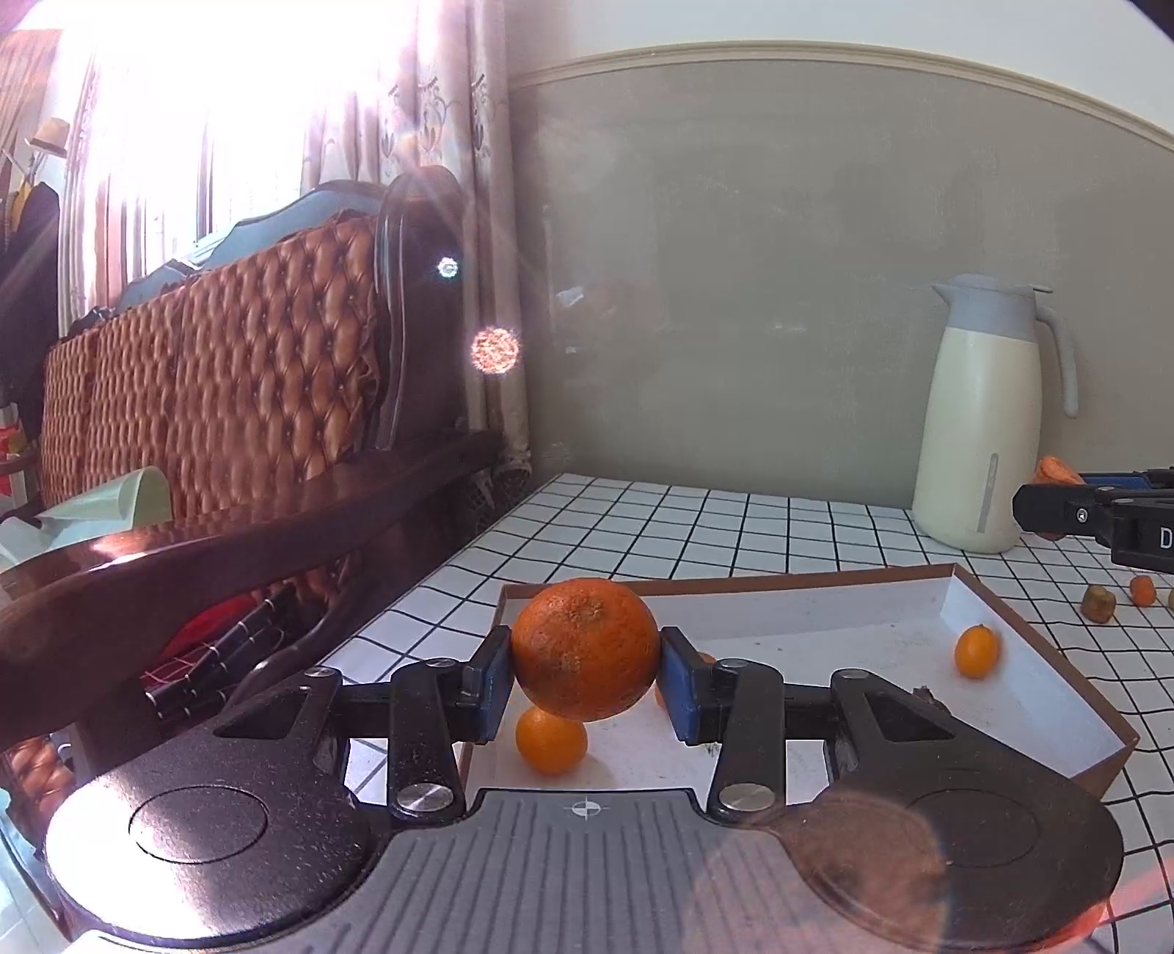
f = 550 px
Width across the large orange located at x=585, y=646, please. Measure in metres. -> approximately 0.036 m
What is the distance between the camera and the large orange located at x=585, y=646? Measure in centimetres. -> approximately 12.6 cm
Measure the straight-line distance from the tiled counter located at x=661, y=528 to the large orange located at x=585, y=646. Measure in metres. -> approximately 0.420 m
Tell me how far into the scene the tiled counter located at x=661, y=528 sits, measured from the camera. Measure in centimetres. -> approximately 54.0 cm
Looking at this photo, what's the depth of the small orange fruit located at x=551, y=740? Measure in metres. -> approximately 0.239 m
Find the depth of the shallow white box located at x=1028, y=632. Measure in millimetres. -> approximately 257 mm
